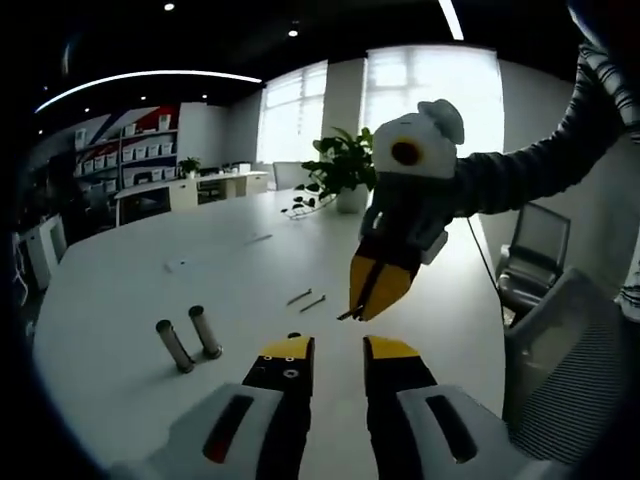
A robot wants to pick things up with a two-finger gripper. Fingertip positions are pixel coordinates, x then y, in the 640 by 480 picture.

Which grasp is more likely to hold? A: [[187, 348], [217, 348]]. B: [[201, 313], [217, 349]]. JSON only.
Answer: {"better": "B", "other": "slips"}

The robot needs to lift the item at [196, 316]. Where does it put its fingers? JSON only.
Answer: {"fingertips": [[188, 337], [220, 326]]}

